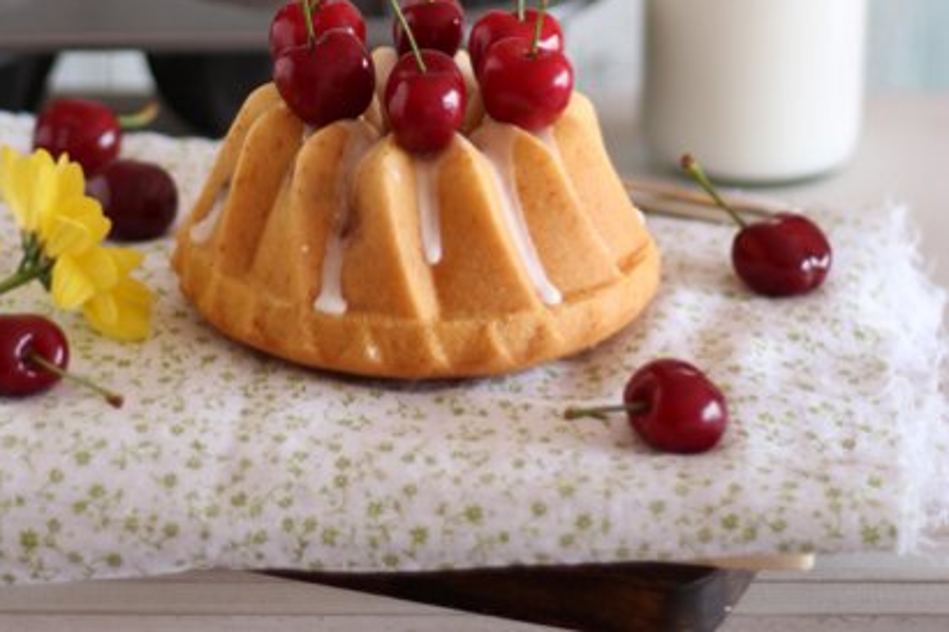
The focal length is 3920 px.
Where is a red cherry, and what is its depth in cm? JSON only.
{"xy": [670, 408], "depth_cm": 88.3}
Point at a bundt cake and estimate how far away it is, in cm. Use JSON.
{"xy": [413, 244], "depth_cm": 91.6}
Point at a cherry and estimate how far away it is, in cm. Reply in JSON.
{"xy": [422, 89], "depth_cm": 91.3}
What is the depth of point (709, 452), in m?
0.886
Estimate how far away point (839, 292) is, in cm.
98.1
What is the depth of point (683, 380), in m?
0.886
